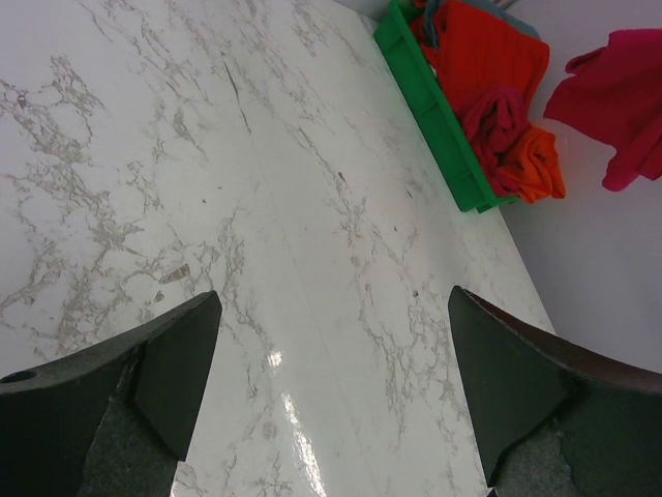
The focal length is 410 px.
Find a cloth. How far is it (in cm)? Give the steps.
Location: (530, 165)
Edges: (519, 195), (555, 150)
Apparent size = sqrt((555 - 519)**2 + (195 - 150)**2) = 58 px
Actual size ~ 8.5 cm
Distance = focal length * actual size / apparent size = 410 * 8.5 / 58 = 60.1 cm
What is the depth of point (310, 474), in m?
0.305
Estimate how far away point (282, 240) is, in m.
0.376
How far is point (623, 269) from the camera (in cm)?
68.8
